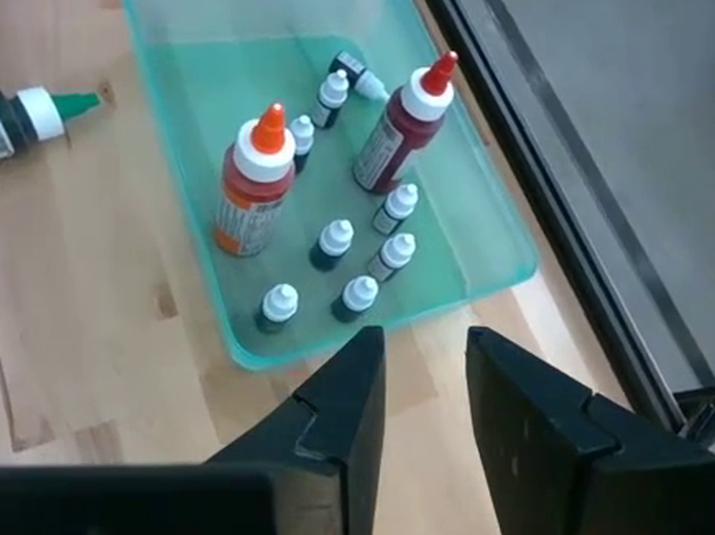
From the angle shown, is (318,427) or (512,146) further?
(512,146)

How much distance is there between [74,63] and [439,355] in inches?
11.70

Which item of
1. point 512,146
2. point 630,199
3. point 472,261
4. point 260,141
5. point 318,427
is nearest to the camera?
point 318,427

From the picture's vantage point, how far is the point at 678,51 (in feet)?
7.289

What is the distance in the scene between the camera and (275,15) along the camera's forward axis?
38.6 cm

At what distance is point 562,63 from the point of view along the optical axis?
1.942 m

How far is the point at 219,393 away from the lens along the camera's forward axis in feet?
0.969

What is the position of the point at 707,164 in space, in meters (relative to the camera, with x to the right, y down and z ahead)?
(1.341, -0.393, 1.966)

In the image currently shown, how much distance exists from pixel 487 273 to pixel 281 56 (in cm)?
21.9

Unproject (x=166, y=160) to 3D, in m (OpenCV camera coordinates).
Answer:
(-0.118, -0.067, 0.341)

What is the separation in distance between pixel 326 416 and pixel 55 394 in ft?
0.829

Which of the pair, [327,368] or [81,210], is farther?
[81,210]

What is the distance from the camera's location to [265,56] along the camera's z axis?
39.6cm

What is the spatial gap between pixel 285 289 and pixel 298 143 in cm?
9.9

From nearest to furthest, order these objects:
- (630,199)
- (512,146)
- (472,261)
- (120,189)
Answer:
(120,189)
(472,261)
(512,146)
(630,199)

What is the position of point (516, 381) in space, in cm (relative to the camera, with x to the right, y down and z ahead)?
(2.5, 1.8, 8.2)

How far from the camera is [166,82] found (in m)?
0.362

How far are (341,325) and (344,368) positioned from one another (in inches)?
9.76

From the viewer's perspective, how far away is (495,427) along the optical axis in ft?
0.306

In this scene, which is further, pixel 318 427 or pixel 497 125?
pixel 497 125

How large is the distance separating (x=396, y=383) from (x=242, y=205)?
141 millimetres

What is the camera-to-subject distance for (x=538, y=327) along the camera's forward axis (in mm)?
377

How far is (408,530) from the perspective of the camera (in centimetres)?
29.5
